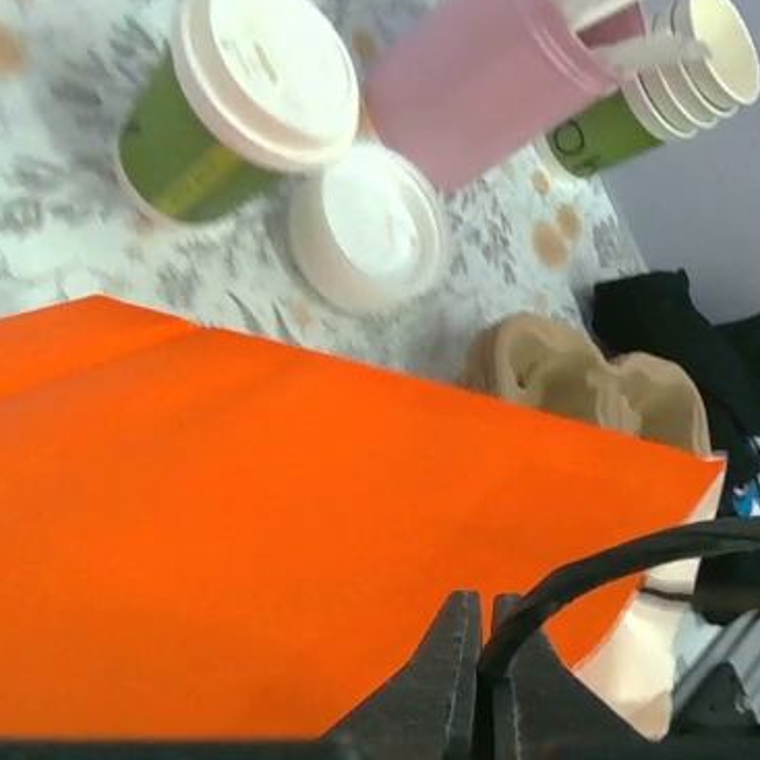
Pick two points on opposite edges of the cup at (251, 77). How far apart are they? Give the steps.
Real span ≈ 12.1 cm
Edges: (116, 144), (338, 36)
Apparent span = √((338 - 116)² + (144 - 36)²) = 247 px
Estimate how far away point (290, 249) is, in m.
0.511
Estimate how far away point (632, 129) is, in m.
0.659
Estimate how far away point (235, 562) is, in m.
0.215
